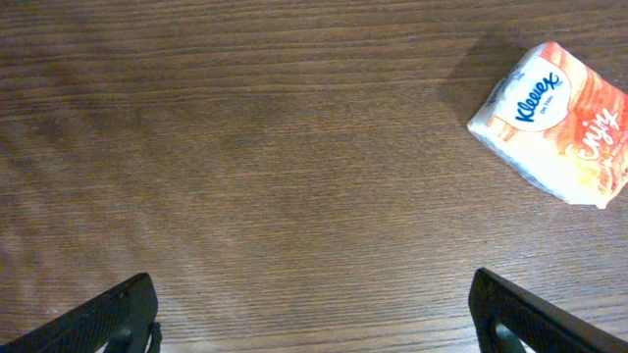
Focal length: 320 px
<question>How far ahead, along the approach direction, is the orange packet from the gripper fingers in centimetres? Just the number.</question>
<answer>7.6</answer>
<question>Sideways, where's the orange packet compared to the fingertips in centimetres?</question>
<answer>11.3 to the right</answer>
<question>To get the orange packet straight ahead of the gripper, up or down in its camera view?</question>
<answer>up</answer>
